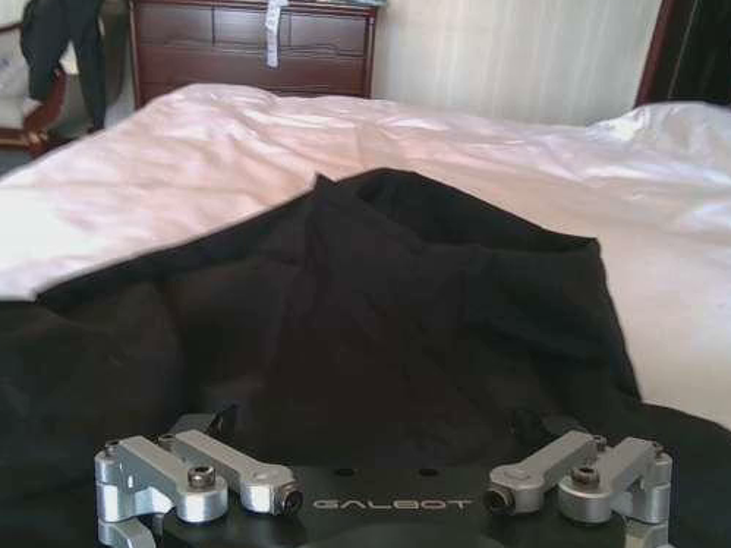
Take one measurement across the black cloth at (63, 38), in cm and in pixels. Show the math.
True span ~ 36.8 cm
Opposite edges: (22, 29), (103, 48)
Apparent span = sqrt((103 - 22)**2 + (48 - 29)**2) = 83 px
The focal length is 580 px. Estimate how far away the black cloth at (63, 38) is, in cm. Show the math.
Distance from the camera = focal length * true span / apparent span = 580 * 36.8 / 83 = 257.2 cm
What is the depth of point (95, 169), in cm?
66.5
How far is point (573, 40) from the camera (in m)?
3.20
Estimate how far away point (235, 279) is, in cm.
30.6
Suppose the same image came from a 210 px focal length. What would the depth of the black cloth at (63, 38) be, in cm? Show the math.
Distance from the camera = focal length * true span / apparent span = 210 * 36.8 / 83 = 93.1 cm
